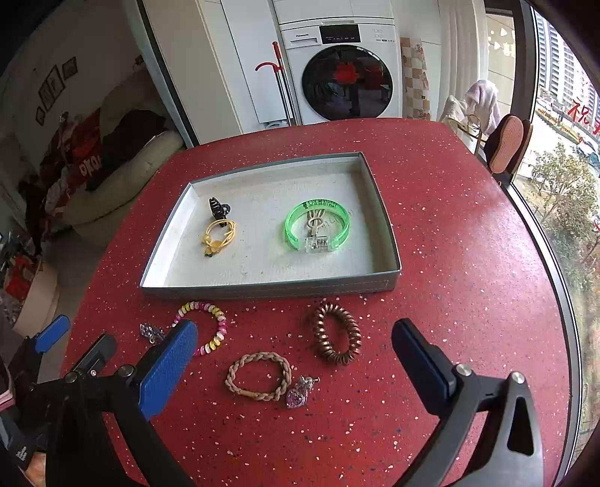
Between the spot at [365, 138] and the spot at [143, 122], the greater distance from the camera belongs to the spot at [143, 122].
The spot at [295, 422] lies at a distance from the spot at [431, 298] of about 0.17 m.
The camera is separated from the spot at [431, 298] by 0.20 m.
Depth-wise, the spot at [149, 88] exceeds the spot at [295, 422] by 0.84 m.
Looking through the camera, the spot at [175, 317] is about 0.24 m away.
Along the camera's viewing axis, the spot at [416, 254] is 0.23 m out.
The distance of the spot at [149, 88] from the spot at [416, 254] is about 1.74 m.
